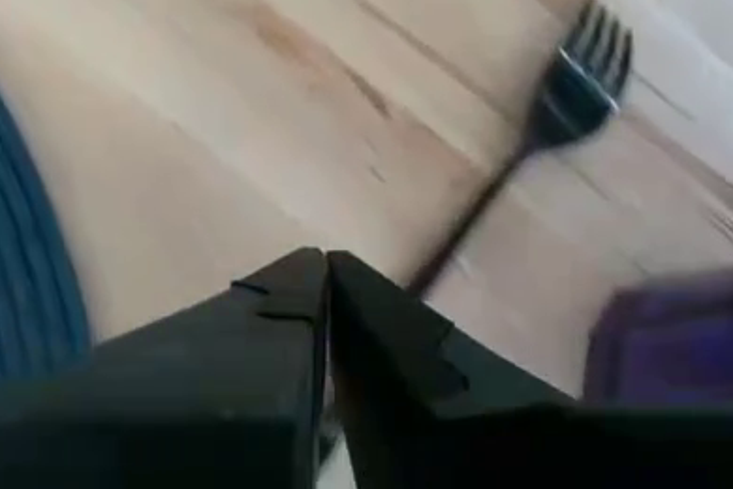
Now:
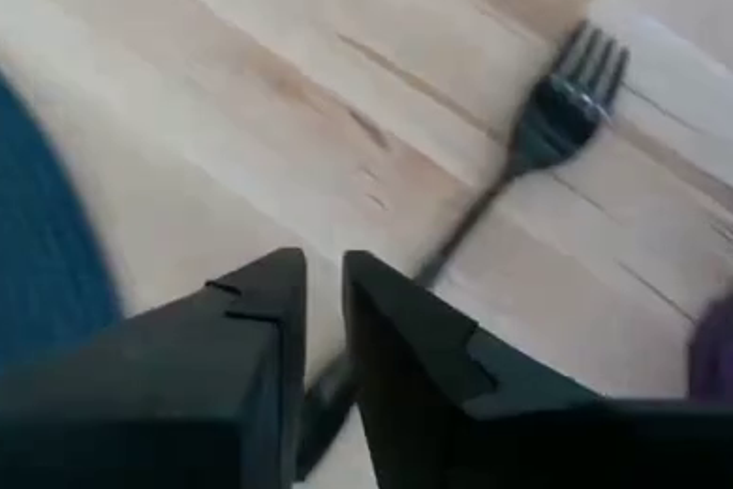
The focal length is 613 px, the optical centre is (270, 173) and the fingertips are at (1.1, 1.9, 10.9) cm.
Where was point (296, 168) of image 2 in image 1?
[289, 132]
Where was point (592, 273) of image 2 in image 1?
[599, 264]
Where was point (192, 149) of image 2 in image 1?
[170, 104]
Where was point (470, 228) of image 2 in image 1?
[481, 212]
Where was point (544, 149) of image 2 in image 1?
[555, 133]
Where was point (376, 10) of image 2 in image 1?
out of view
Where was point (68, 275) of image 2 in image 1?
[15, 252]
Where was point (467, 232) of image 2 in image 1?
[478, 215]
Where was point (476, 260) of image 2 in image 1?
[485, 247]
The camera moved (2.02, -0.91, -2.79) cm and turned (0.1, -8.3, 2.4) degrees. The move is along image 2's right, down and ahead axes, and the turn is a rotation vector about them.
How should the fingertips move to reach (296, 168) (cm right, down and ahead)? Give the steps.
Match in image 1: (289, 132)
Lens distortion: small
With the camera's turn undone = (289, 132) rotated by (-0.1, 8.3, -2.4) degrees = (377, 130)
Parallax in x = 377 - 296 = 81 px
Pixels from centre = 377 - 270 = 107 px
Depth = (focal length · move right - pixels from centre · move ahead) / parallax = (613 · 2.02 - 107 · (-2.79)) / 81 = (1238.26 - (-298.53)) / 81 = 1536.79 / 81 = 19.0 cm
Right of the camera = (x - centre x) · depth / focal length = (296 - 270) · 19.0 / 613 = 0.8 cm
Down from the camera = (y - centre y) · depth / focal length = (168 - 173) · 19.0 / 613 = -0.2 cm
From the fingertips = (right, down, depth) - fingertips = (0.8, -0.2, 19.0) - (1.1, 1.9, 10.9) = (-0.3, -2.1, 8.1) cm
Between the fingers? no
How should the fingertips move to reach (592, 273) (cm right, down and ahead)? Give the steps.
Match in image 1: (599, 264)
Lens distortion: small
With the camera's turn undone = (599, 264) rotated by (-0.1, 8.3, -2.4) degrees = (728, 257)
Parallax in x = 728 - 592 = 136 px
Pixels from centre = 728 - 270 = 458 px
Depth = (focal length · move right - pixels from centre · move ahead) / parallax = (613 · 2.02 - 458 · (-2.79)) / 136 = (1238.26 - (-1277.82)) / 136 = 2516.08 / 136 = 18.5 cm
Right of the camera = (x - centre x) · depth / focal length = (592 - 270) · 18.5 / 613 = 9.7 cm
Down from the camera = (y - centre y) · depth / focal length = (273 - 173) · 18.5 / 613 = 3.0 cm
From the fingertips = (right, down, depth) - fingertips = (9.7, 3.0, 18.5) - (1.1, 1.9, 10.9) = (8.6, 1.1, 7.6) cm
Between the fingers? no
